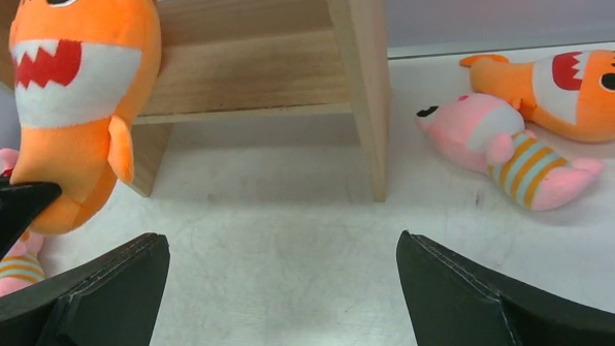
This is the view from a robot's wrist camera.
If this photo were rotated 180 degrees, which side of the orange fish toy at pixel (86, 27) would the striped doll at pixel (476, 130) be on: left or right?
left
If the striped doll is tapped gently on its left side as the camera sees it, so it shifts a bit, are the orange fish toy and the striped doll further apart or closer together afterwards?
further apart
If the arm drove the camera straight at either of the orange fish toy or the striped doll at the same speed, which would leave more time to stop before impact?
the striped doll
With equal real widths, which would appear wider in the image: the orange fish toy or the striped doll?
the orange fish toy
